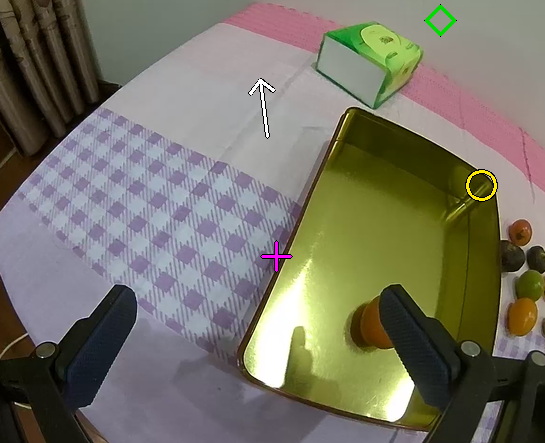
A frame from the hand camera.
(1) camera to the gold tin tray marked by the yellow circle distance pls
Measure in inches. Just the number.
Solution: 9.4
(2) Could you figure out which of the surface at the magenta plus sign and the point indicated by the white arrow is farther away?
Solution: point indicated by the white arrow
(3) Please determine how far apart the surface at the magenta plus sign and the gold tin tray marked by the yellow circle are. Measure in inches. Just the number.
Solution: 8.7
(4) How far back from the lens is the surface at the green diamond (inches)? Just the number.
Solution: 13.1
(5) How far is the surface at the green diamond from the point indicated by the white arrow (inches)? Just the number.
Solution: 13.4
